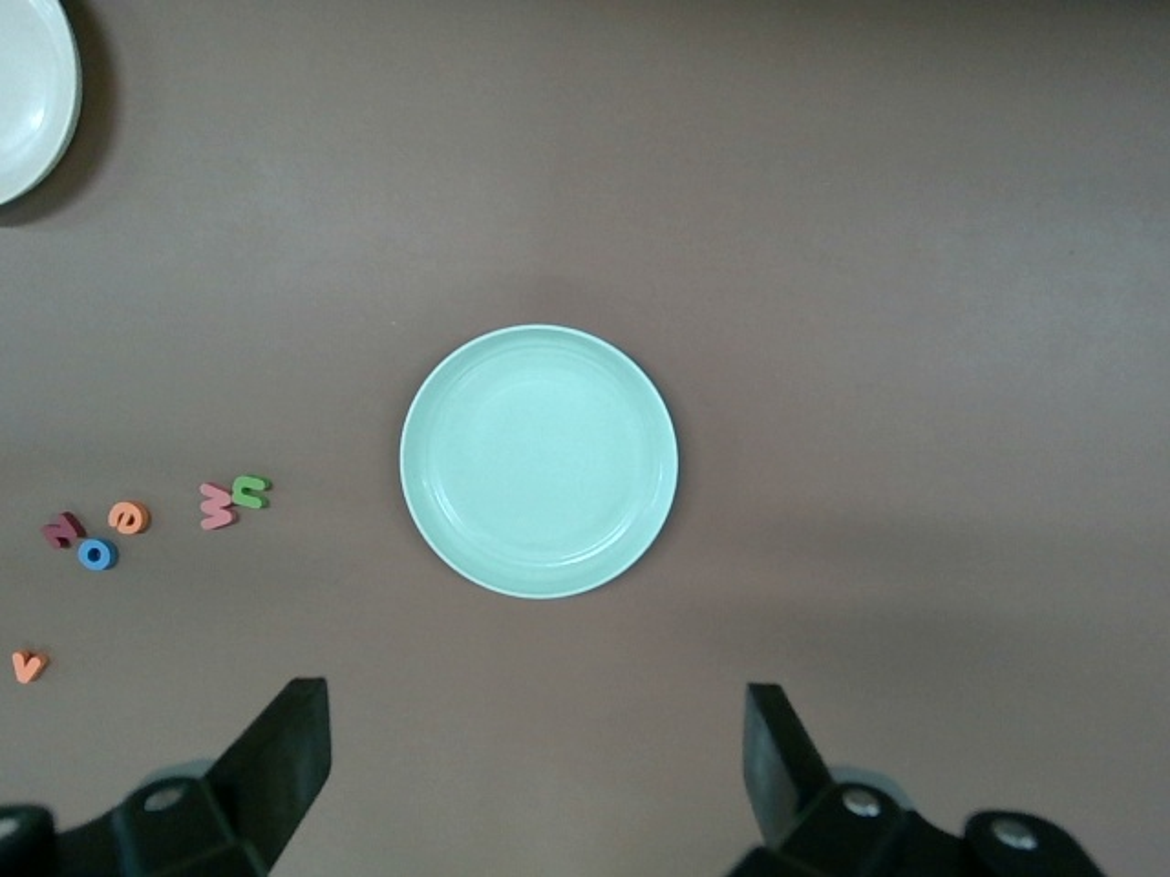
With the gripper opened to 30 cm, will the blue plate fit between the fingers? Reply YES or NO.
YES
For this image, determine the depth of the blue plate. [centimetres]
52.3
